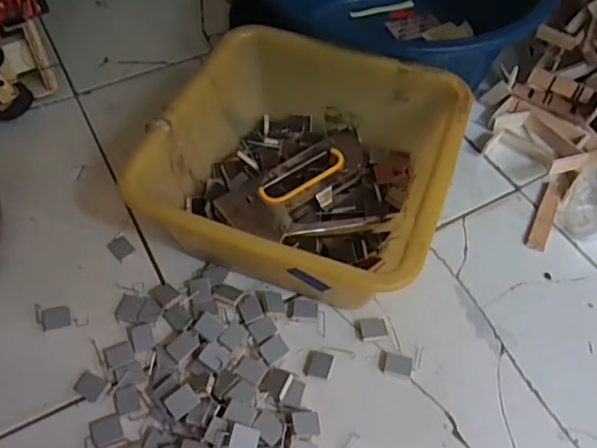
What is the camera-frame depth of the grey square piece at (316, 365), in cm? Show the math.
Edge pixels: (305, 361), (331, 367)
True size parallel to the image plane ≈ 2.4 cm
Size in the image = √((331 − 305)² + (367 − 361)²) = 27 px
Focal length ≈ 560 px
Distance from the camera = focal length × true size ÷ size in the image = 560 × 2.4 ÷ 27 = 49.8 cm
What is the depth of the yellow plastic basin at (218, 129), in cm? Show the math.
Edge pixels: (133, 153), (430, 248)
True size parallel to the image plane ≈ 31.5 cm
Size in the image = √((430 − 133)² + (248 − 153)²) = 312 px
Distance from the camera = focal length × true size ÷ size in the image = 560 × 31.5 ÷ 312 = 56.5 cm
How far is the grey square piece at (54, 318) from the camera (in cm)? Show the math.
Edge pixels: (41, 320), (70, 314)
True size parallel to the image plane ≈ 2.8 cm
Size in the image = √((70 − 41)² + (320 − 314)²) = 30 px
Distance from the camera = focal length × true size ÷ size in the image = 560 × 2.8 ÷ 30 = 52.3 cm
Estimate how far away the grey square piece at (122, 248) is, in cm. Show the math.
Edge pixels: (113, 239), (127, 256)
True size parallel to the image plane ≈ 2.3 cm
Size in the image = √((127 − 113)² + (256 − 239)²) = 22 px
Distance from the camera = focal length × true size ÷ size in the image = 560 × 2.3 ÷ 22 = 58.5 cm
